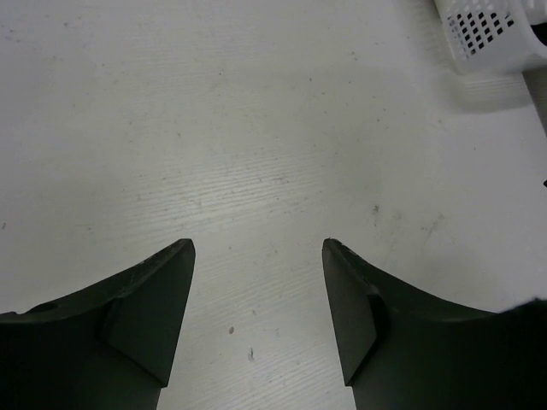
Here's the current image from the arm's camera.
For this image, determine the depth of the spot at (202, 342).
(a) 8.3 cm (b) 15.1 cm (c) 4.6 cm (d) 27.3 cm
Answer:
(d)
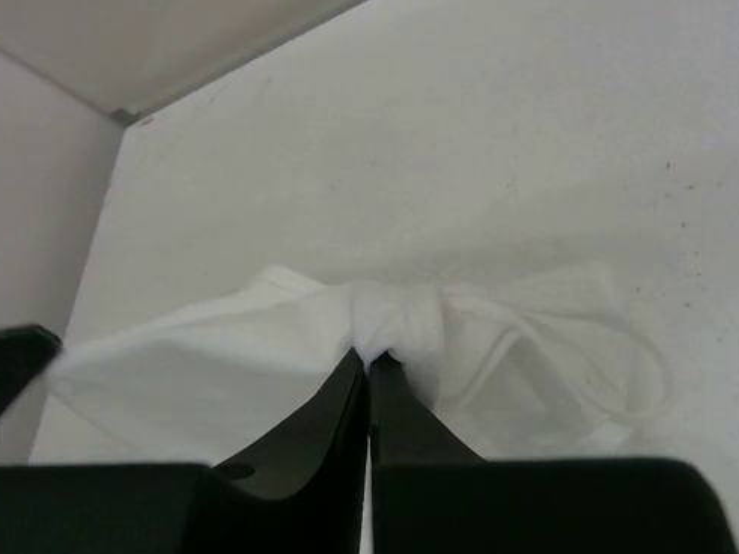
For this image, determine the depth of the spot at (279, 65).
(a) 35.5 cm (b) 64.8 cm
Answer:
(b)
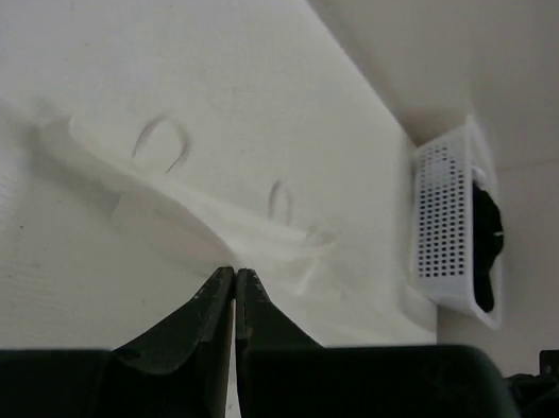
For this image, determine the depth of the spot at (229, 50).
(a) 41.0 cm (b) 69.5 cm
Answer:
(a)
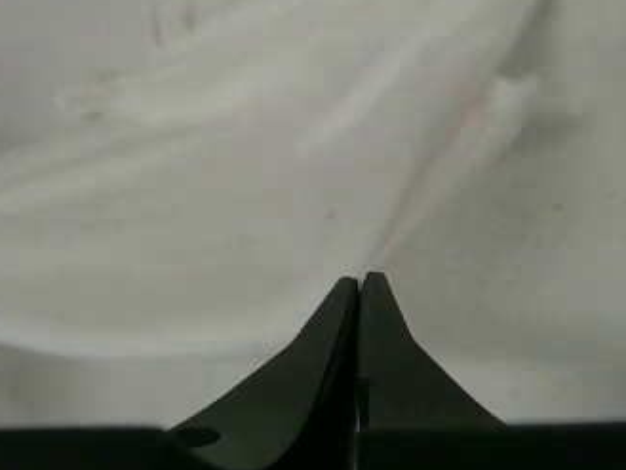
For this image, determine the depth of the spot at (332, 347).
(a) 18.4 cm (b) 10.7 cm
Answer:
(b)
